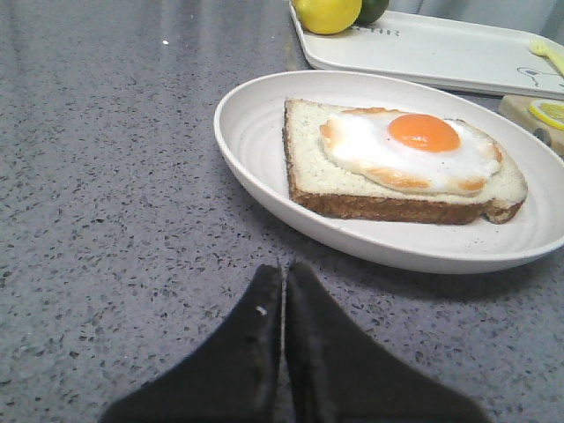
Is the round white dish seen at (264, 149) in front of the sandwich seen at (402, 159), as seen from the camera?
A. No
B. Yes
A
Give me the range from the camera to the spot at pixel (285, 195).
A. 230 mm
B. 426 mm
A
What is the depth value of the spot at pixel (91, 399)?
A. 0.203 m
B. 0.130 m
B
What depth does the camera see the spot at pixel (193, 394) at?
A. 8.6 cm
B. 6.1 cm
B
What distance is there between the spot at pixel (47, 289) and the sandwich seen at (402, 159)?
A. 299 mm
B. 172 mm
B
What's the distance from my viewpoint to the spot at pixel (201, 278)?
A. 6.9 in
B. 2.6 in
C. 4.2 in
A
